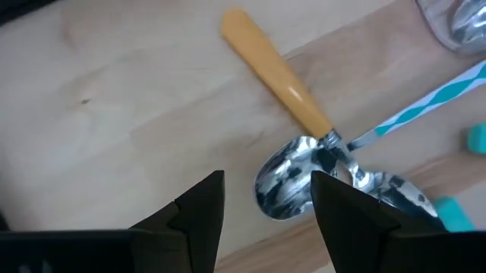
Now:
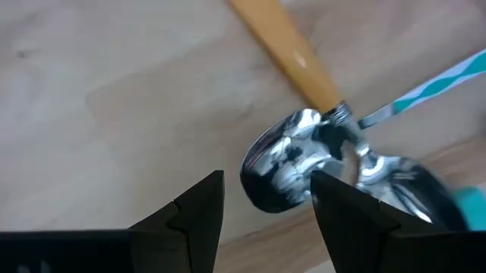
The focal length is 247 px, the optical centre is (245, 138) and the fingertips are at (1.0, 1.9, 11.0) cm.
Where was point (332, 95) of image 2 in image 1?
[324, 124]
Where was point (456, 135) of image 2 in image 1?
[430, 154]
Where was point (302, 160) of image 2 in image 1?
[301, 177]
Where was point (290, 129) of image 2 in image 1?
[290, 153]
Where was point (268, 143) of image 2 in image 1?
[274, 165]
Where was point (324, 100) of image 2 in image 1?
[318, 128]
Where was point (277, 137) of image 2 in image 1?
[280, 160]
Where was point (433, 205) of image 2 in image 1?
[415, 213]
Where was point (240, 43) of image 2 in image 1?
[249, 86]
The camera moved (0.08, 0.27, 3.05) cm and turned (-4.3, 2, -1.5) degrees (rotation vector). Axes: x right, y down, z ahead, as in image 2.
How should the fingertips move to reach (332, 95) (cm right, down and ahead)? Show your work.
Same point in image 1: (324, 124)
Lens distortion: small
Without the rotation = (324, 124) rotated by (4.3, -2, 1.5) degrees = (316, 107)
Disparity in x = 316 - 332 = -16 px
Pixels from centre = 316 - 245 = 71 px
Depth = (focal length * move right - pixels from centre * move ahead) / disparity = (247 * 0.08 - 71 * 3.05) / (-16) = (19.76 - 216.55) / (-16) = -196.79 / (-16) = 12.3 cm
Right of the camera = (x - centre x) * depth / focal length = (332 - 245) * 12.3 / 247 = 4.3 cm
Down from the camera = (y - centre y) * depth / focal length = (95 - 138) * 12.3 / 247 = -2.1 cm
From the fingertips = (right, down, depth) - fingertips = (4.3, -2.1, 12.3) - (1.0, 1.9, 11.0) = (3.3, -4.0, 1.3) cm
Between the fingers? no
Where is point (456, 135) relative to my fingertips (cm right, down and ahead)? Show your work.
Same point in image 1: (430, 154)
Lens distortion: small
Without the rotation = (430, 154) rotated by (4.3, -2, 1.5) degrees = (416, 140)
Disparity in x = 416 - 456 = -40 px
Pixels from centre = 416 - 245 = 171 px
Depth = (focal length * move right - pixels from centre * move ahead) / disparity = (247 * 0.08 - 171 * 3.05) / (-40) = (19.76 - 521.55) / (-40) = -501.79 / (-40) = 12.5 cm
Right of the camera = (x - centre x) * depth / focal length = (456 - 245) * 12.5 / 247 = 10.7 cm
Down from the camera = (y - centre y) * depth / focal length = (135 - 138) * 12.5 / 247 = -0.2 cm
From the fingertips = (right, down, depth) - fingertips = (10.7, -0.2, 12.5) - (1.0, 1.9, 11.0) = (9.7, -2.1, 1.5) cm
Between the fingers? no
